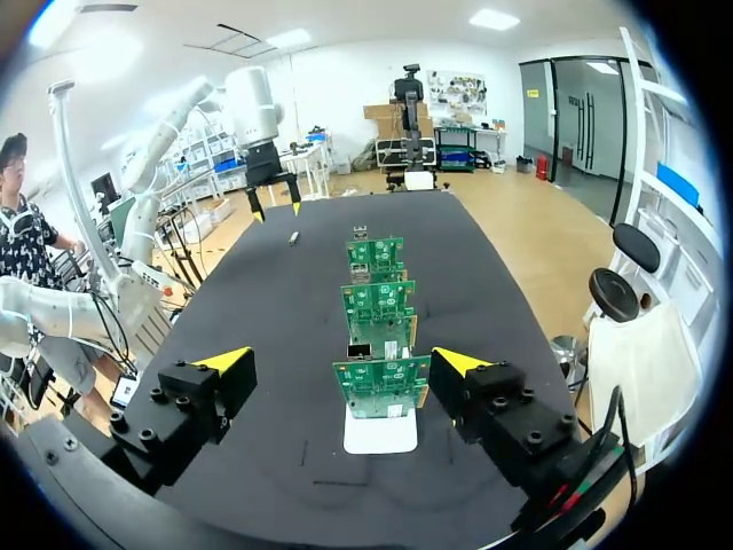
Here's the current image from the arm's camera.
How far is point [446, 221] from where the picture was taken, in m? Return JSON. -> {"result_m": 0.589}
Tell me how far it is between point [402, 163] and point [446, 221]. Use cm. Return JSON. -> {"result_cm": 306.3}
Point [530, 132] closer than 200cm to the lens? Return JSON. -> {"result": false}
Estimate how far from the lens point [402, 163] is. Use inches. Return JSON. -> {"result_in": 128.5}
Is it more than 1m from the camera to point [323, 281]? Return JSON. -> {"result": false}
